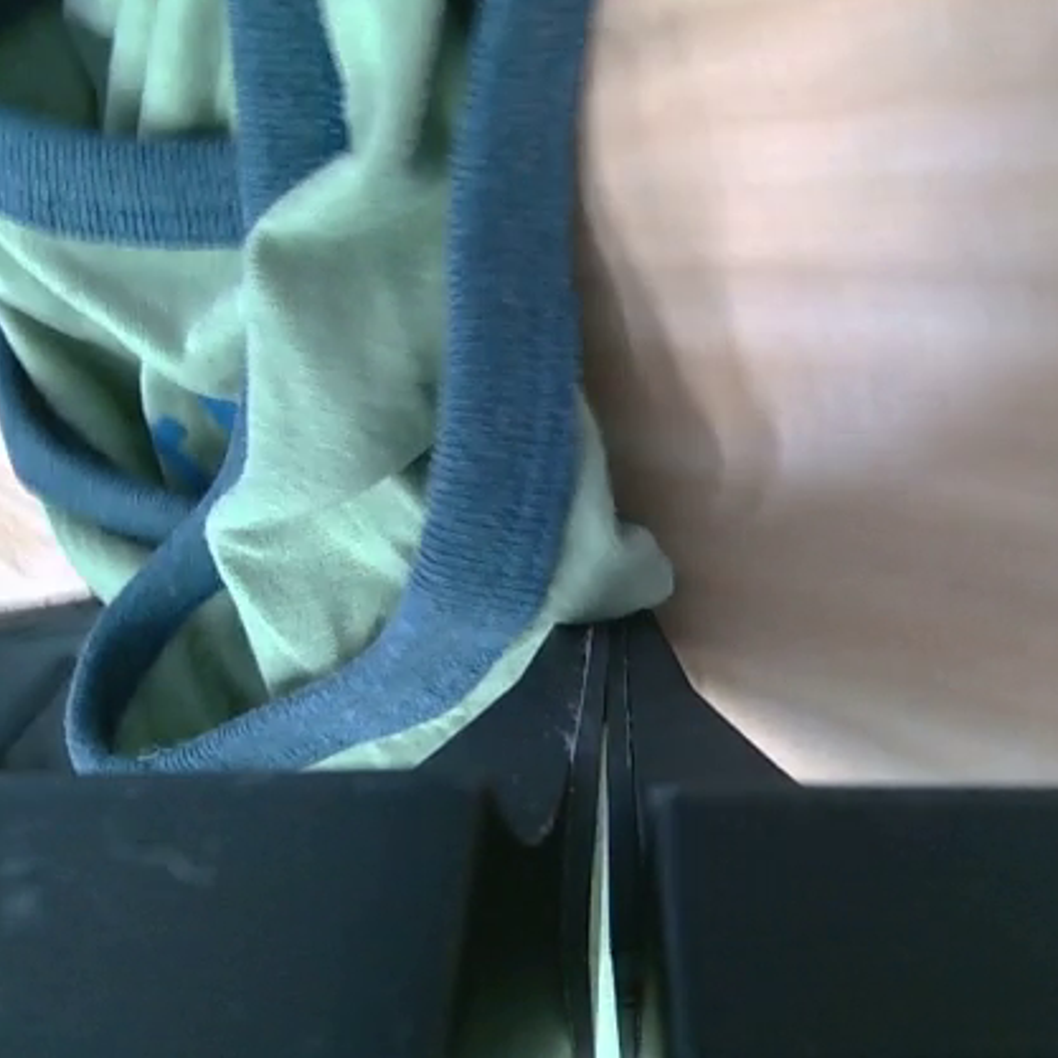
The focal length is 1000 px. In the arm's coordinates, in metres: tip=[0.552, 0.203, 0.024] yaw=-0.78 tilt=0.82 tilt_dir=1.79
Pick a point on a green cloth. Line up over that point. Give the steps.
Green cloth: at (135, 341)
Where the gripper would land: (609, 613)
Gap right in the image ≈ -0.087 m
Gap up in the image ≈ 0.029 m
Image right, in the arm's axes = (cos(yaw), sin(yaw)) = (cos(-0.78), sin(-0.78)) = (0.711, -0.703)
Image up, in the arm's axes = (-sin(yaw), cos(yaw)) = (0.703, 0.711)
Move = gap right · image right + gap up · image up = -0.087 · (0.711, -0.703) + 0.029 · (0.703, 0.711) = (-0.041, 0.082) m
Target = tip + move = (0.552, 0.203) + (-0.041, 0.082) = (0.511, 0.285) m
Distance to move = √((-0.041)² + 0.082²) = 0.092 m
Lined up to begin with (within 0.02 m)? 0.092 ≥ 0.02, so no
